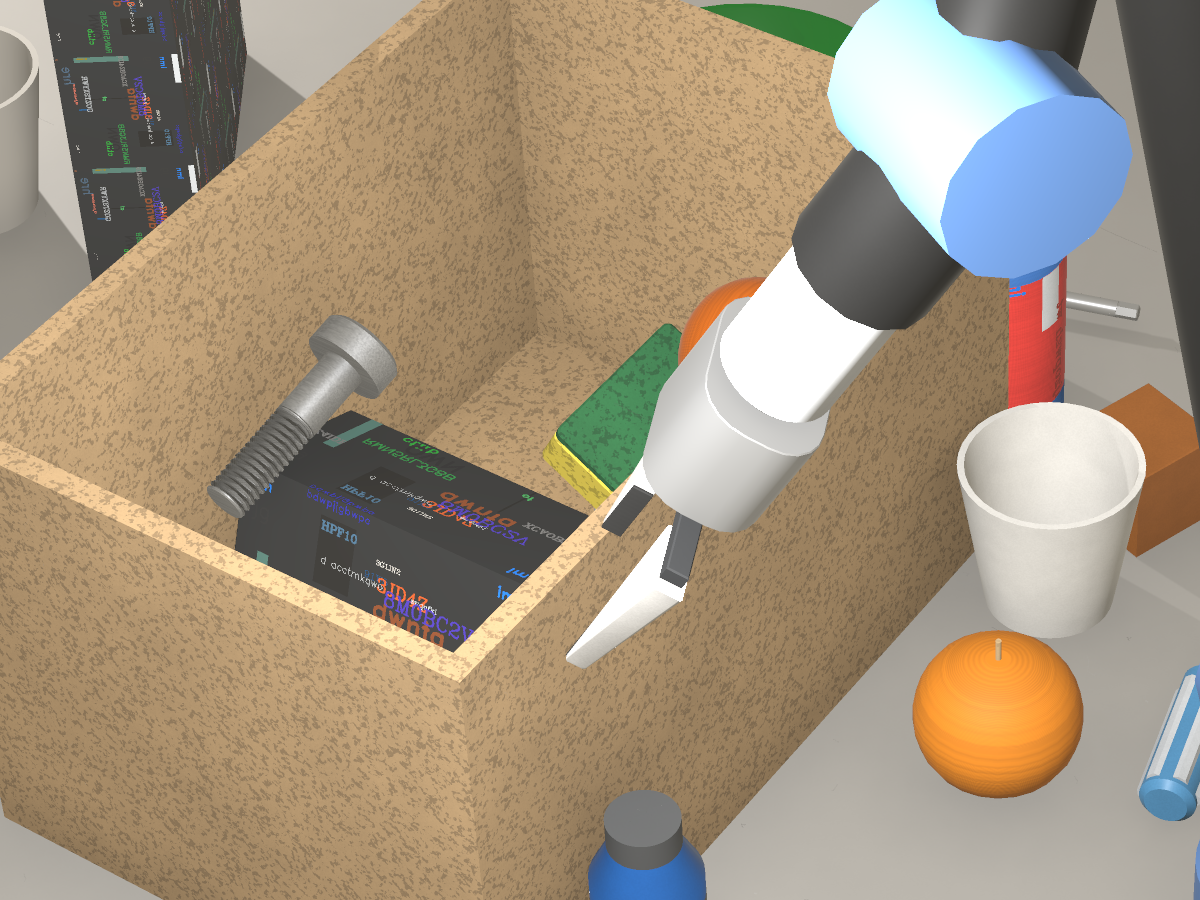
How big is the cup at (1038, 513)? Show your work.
True size ≈ 9.9 cm
Edges: (1009, 627), (1067, 403)
Apparent size = √((1067 - 1009)² + (627 - 403)²) = 231 px
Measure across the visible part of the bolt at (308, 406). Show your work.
True size ≈ 9.7 cm
Edges: (220, 506), (373, 334)
Apparent size = √((373 - 220)² + (506 - 334)²) = 230 px
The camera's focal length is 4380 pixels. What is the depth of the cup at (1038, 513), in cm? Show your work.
Distance = focal length × true size / apparent size = 4380 × 9.9 / 231 = 187.7 cm
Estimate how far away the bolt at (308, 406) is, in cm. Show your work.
Distance = focal length × true size / apparent size = 4380 × 9.7 / 230 = 184.7 cm
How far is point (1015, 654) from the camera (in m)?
1.787
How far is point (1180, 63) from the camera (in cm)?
140.6
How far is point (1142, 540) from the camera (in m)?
1.912
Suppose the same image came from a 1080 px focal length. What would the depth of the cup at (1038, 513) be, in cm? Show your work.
Distance = focal length × true size / apparent size = 1080 × 9.9 / 231 = 46.3 cm
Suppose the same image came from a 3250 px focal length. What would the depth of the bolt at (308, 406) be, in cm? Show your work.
Distance = focal length × true size / apparent size = 3250 × 9.7 / 230 = 137.1 cm
